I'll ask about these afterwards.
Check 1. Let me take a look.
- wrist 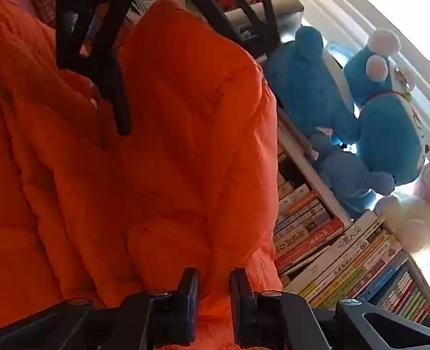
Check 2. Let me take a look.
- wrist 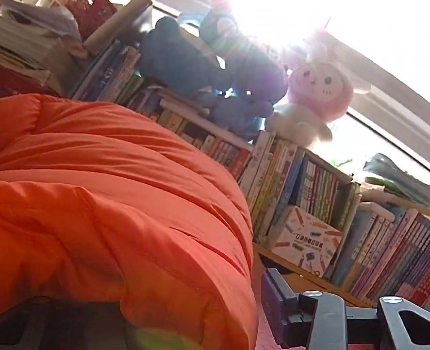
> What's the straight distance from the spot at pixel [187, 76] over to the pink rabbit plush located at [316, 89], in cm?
28.7 centimetres
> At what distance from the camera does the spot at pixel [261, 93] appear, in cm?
71.9 centimetres
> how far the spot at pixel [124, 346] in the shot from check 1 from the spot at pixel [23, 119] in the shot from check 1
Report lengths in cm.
16.3 centimetres
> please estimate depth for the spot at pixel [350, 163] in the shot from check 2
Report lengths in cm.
83.3 centimetres
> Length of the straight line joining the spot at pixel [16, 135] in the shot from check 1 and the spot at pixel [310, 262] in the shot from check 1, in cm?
46.4 centimetres
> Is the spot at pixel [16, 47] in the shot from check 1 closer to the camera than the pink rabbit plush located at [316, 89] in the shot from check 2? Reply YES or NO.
YES
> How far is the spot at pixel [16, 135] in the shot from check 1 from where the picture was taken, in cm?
18.9 centimetres
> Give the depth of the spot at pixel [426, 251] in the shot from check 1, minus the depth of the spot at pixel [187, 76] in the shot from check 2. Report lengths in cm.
-19.3 centimetres
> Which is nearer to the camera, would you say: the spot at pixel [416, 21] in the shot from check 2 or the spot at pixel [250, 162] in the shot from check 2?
the spot at pixel [250, 162] in the shot from check 2
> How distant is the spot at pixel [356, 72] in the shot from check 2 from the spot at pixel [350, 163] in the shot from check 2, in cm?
24.1 centimetres
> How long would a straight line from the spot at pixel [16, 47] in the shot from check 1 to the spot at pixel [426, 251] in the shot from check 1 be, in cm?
59.5 centimetres
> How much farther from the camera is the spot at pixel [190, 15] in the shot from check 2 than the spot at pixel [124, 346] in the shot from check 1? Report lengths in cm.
69.4 centimetres
